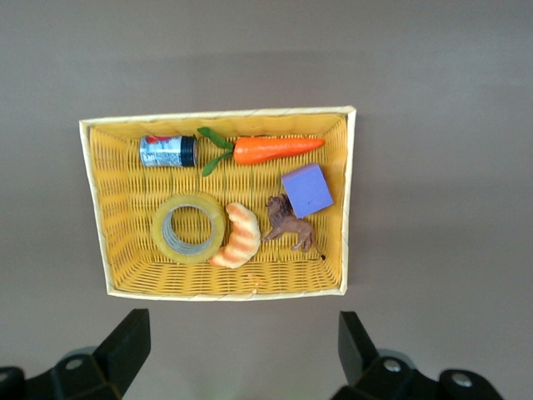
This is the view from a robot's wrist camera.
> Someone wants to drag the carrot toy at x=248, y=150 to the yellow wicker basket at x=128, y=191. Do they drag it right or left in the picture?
Left
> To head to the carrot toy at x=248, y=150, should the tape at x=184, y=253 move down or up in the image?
Up
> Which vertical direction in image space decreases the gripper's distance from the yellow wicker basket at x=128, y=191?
Up
